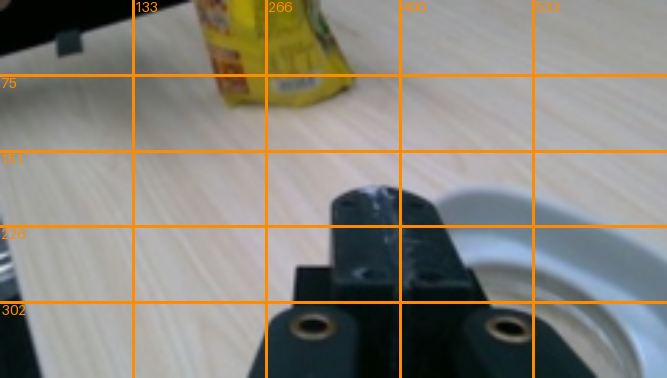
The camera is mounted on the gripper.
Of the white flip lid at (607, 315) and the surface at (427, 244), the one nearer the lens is the surface at (427, 244).
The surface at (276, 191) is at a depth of 327 millimeters.
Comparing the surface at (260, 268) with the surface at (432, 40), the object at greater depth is the surface at (432, 40).
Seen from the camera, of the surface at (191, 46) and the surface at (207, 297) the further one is the surface at (191, 46).
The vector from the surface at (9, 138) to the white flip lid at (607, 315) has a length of 379 millimeters.
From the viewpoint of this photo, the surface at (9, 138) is 387 millimeters away.
